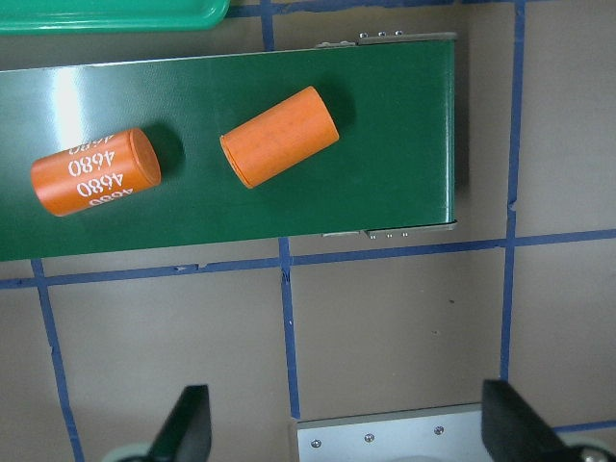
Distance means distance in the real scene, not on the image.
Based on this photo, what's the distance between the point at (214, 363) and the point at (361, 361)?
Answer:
16.0 cm.
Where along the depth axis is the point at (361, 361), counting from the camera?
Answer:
49.4 cm.
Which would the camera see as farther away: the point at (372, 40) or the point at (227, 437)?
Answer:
The point at (227, 437).
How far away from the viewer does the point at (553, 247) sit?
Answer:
47.7 cm.
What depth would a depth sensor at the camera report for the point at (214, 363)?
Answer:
48.3 cm.
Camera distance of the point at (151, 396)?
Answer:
48.7 cm.
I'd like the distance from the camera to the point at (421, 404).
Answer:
51.4 cm.
